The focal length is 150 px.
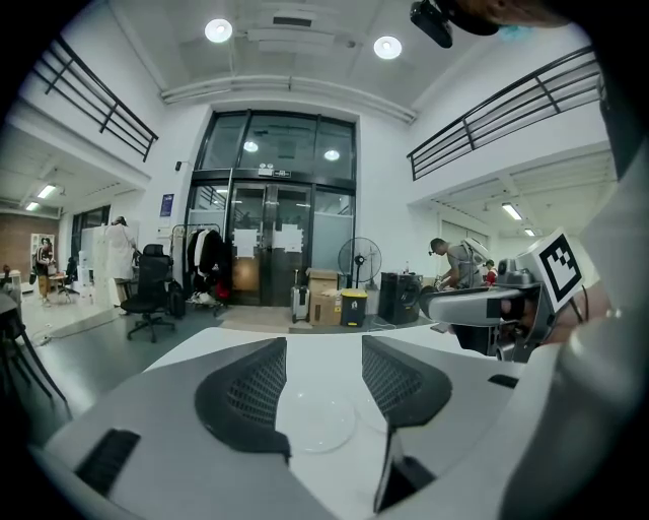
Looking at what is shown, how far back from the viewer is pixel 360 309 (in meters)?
2.253

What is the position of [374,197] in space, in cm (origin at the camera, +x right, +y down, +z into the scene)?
(107.0, -136.3, 296.6)

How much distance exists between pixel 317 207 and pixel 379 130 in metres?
2.610

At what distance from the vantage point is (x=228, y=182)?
258.5 cm

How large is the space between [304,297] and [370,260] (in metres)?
1.500

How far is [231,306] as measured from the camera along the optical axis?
2711 mm

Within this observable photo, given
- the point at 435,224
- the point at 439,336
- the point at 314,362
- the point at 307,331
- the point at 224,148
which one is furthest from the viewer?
the point at 435,224

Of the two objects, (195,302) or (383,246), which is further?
(383,246)

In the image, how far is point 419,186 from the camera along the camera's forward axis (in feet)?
9.010

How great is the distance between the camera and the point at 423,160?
2.700 metres

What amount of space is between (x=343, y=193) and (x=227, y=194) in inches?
94.93

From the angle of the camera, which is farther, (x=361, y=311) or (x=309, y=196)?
(x=309, y=196)

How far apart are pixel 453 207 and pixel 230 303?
19.342 ft

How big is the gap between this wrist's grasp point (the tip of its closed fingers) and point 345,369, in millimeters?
380

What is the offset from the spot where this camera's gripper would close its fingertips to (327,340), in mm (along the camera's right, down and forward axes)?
(6, 242, 436)

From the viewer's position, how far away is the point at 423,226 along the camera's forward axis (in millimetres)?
3226

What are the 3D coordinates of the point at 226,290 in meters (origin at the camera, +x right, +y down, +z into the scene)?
(-1.657, 0.483, 2.358)

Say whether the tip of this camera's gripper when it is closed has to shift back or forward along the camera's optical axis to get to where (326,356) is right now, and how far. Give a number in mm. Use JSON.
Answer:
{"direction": "forward", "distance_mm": 336}

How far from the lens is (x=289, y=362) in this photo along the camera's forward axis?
1.341 ft

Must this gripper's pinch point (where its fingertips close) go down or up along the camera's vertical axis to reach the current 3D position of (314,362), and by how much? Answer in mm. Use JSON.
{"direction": "down", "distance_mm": 247}

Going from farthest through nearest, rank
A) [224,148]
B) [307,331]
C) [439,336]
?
[224,148] → [307,331] → [439,336]

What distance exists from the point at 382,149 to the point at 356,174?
3.008 feet

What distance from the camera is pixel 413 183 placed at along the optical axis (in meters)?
2.917

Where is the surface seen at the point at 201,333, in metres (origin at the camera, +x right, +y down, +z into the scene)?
(-0.473, 0.275, 0.471)

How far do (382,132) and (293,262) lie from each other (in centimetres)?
383.3

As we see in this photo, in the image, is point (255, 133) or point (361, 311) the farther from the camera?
point (255, 133)

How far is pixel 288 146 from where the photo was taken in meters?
2.930
